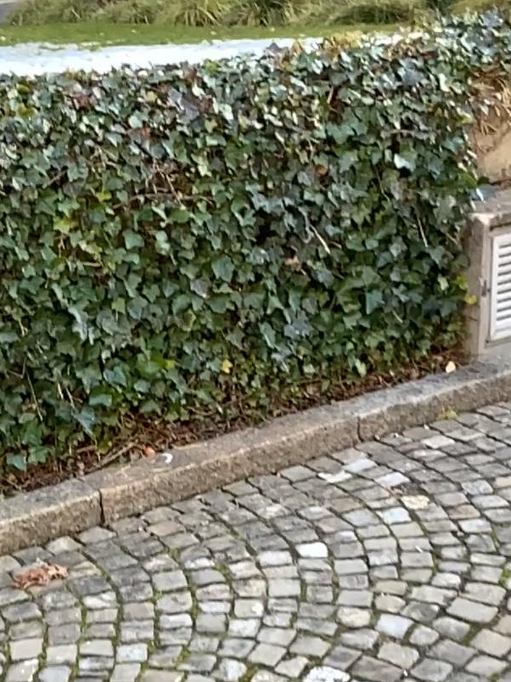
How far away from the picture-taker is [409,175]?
4.82m

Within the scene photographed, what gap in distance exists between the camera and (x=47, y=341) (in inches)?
157

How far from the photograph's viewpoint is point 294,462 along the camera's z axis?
168 inches

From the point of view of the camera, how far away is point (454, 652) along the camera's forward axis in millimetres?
3169

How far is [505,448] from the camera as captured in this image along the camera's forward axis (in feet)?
14.3

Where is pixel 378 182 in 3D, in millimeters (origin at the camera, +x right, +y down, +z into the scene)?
(417, -546, 4753)

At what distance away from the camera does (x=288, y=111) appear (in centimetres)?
452

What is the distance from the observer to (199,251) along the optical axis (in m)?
4.34

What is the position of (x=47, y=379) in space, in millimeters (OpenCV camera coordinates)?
(-626, 114, 4018)

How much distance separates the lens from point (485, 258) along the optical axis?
5015mm

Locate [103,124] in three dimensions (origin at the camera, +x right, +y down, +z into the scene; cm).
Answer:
(-46, -66, 412)

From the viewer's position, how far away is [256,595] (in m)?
3.44

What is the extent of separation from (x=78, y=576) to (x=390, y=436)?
4.36ft
